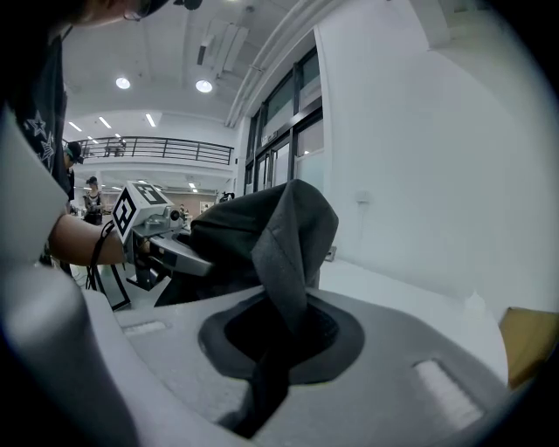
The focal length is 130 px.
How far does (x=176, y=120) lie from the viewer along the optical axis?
143.23 inches

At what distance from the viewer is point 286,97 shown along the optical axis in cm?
251.7

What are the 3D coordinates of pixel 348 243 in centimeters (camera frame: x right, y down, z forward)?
(53.9, 18.4, 98.7)

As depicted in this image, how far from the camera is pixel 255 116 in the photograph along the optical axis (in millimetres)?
3997

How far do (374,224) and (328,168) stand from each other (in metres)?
0.631

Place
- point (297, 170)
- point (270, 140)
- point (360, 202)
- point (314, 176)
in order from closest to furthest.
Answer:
point (360, 202)
point (314, 176)
point (297, 170)
point (270, 140)

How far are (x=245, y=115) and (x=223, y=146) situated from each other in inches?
59.09

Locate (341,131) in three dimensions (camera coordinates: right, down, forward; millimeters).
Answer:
(559, -815, 1013)

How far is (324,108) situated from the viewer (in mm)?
1133

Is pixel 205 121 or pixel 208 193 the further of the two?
pixel 208 193

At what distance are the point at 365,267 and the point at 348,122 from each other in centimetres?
122.4

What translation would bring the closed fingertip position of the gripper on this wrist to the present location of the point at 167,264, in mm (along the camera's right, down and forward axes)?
(-139, 3, 28)

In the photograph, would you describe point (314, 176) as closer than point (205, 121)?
Yes

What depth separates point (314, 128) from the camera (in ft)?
5.878

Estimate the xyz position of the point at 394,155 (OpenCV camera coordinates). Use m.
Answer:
(0.763, -0.434, 0.673)

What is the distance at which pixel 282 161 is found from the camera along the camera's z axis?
8.153 ft

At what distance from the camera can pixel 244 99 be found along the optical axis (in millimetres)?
3403

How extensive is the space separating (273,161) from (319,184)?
1.506 meters

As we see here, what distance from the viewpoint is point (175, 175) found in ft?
14.693

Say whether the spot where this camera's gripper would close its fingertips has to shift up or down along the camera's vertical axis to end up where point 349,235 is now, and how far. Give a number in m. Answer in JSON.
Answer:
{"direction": "down", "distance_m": 0.066}

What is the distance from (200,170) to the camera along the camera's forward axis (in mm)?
4435

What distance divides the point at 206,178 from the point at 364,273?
624.2cm

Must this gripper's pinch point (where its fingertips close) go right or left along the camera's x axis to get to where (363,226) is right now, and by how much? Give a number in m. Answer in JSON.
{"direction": "right", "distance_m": 0.620}

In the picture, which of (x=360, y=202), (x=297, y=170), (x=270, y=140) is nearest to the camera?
(x=360, y=202)

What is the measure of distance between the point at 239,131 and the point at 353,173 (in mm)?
5055

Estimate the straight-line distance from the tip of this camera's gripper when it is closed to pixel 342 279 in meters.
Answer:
0.725

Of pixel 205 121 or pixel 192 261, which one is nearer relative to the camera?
pixel 192 261
